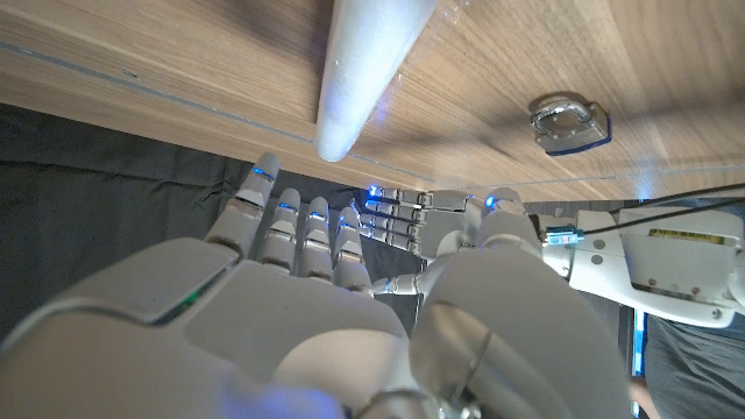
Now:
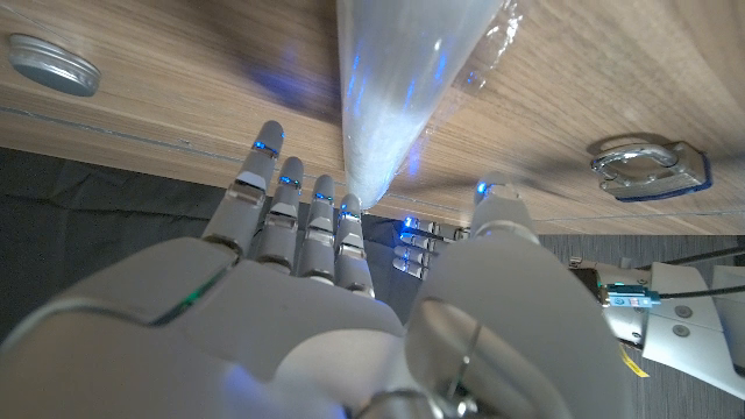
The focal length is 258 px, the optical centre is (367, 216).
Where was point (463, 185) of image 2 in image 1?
[424, 145]
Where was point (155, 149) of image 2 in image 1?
[88, 83]
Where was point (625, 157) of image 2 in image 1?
[556, 112]
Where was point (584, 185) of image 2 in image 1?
[523, 147]
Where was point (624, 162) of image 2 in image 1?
[554, 119]
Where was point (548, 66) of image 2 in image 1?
[507, 14]
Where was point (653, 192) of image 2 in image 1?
[572, 146]
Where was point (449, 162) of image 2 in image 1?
[415, 116]
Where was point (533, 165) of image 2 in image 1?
[486, 123]
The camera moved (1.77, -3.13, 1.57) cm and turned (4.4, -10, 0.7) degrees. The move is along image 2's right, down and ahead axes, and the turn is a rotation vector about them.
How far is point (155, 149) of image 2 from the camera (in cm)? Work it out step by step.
In image 1: (88, 83)
Lens distortion: small, but non-square pixels can throw off triangulation
Estimated depth ≈ 35.0 cm
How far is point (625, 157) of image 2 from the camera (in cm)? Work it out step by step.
In image 1: (556, 112)
Lens distortion: small, but non-square pixels can throw off triangulation
Estimated depth ≈ 18.5 cm
